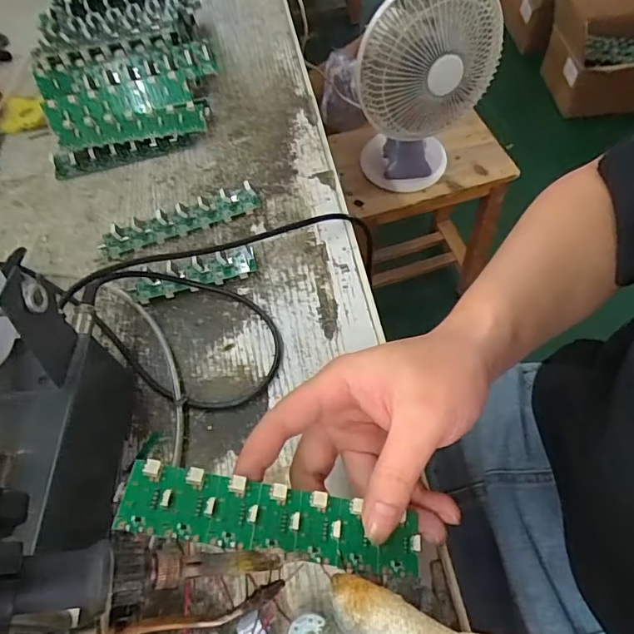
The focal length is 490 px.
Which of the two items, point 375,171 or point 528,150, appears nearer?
point 375,171

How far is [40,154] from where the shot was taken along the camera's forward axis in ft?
1.621

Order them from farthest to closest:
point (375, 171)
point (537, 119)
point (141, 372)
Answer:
1. point (537, 119)
2. point (375, 171)
3. point (141, 372)

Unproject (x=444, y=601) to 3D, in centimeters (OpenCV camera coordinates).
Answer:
(6.8, 15.1, 25.9)

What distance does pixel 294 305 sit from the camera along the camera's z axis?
14.49 inches

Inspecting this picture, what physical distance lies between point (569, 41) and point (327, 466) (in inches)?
58.29

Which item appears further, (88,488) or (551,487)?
(551,487)

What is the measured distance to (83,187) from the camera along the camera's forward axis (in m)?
0.457

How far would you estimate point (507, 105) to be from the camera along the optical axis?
1.596 meters

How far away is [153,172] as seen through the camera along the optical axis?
1.509ft

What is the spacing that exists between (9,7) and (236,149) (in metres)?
0.406

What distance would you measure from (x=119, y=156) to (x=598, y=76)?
1.251 metres

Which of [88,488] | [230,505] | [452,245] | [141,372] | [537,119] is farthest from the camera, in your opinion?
[537,119]

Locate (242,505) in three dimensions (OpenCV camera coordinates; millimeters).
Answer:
(-35, 87, 226)

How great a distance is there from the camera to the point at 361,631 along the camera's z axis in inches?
7.30

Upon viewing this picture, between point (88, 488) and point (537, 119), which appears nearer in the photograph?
point (88, 488)

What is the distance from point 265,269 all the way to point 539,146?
1.567 m

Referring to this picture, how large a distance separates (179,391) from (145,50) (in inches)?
13.37

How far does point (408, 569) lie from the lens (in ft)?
0.750

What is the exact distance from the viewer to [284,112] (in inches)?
19.08

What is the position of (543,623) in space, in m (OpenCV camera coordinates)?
(0.161, 0.218, 0.346)

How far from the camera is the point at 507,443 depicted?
0.411 m

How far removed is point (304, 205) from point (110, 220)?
174 mm
